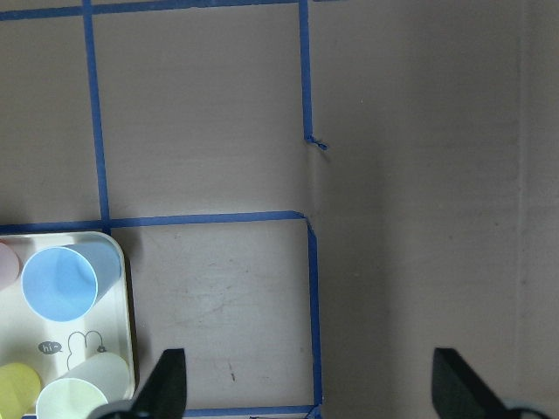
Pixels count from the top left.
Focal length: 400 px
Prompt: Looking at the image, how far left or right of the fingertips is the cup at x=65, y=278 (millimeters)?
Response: left by 256 millimetres

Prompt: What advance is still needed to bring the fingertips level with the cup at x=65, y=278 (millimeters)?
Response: around 289 millimetres

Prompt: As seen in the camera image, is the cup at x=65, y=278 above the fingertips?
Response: yes

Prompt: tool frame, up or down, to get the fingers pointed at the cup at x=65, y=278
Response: down

